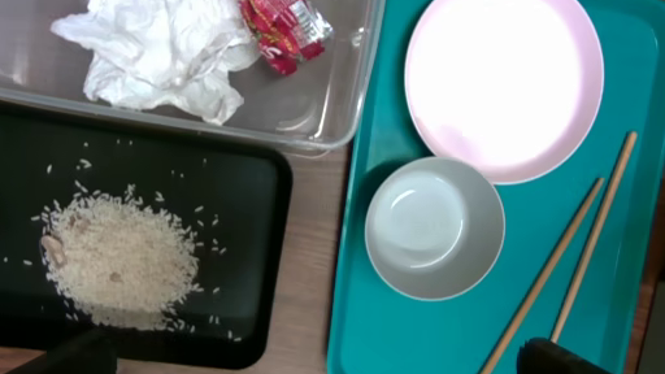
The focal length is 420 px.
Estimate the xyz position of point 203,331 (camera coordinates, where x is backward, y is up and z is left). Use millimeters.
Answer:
(-374, -132, 118)

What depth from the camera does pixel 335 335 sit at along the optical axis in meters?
0.389

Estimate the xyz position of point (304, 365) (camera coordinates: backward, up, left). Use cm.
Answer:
(-39.1, -16.9, 2.7)

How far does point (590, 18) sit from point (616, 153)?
0.132 m

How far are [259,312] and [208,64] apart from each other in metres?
0.219

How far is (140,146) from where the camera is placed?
35.6cm

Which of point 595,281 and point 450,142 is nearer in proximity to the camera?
point 450,142

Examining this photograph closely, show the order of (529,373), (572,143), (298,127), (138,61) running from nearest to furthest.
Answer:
(529,373)
(138,61)
(298,127)
(572,143)

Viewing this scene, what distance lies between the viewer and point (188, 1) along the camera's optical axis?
0.330 metres

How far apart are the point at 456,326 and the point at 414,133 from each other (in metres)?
0.192

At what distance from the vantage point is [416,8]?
0.387 metres

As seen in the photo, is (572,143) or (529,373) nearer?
(529,373)

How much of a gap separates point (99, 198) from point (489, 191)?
0.334 meters

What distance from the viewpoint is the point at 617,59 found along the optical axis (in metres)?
0.418

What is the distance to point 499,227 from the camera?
0.360m

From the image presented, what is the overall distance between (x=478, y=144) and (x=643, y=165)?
17.7cm

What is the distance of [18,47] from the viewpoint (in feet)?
1.101

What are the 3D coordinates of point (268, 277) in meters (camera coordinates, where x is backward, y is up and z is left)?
(-0.378, -0.082, 0.059)

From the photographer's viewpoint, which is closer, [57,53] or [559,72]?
[57,53]

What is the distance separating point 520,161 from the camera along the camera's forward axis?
40.4 cm

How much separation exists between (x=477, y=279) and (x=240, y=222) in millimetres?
214

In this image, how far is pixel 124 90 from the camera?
330 mm

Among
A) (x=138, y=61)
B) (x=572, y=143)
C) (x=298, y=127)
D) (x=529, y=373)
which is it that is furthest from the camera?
(x=572, y=143)
